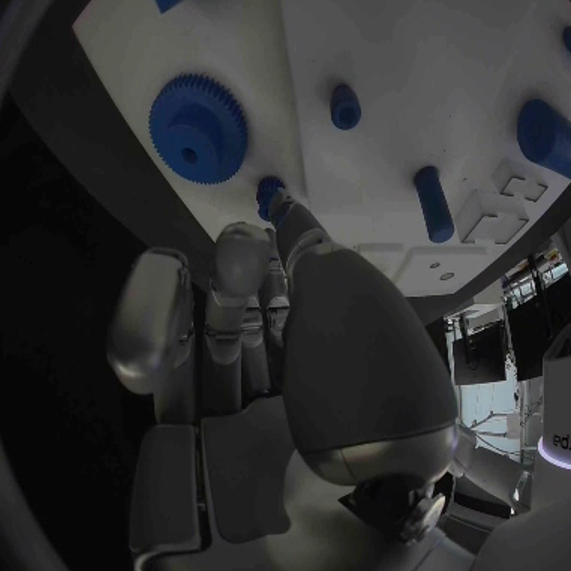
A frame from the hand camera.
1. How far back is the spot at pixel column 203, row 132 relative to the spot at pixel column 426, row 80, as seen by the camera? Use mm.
30 millimetres
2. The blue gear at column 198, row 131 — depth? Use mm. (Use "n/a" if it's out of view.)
87 millimetres
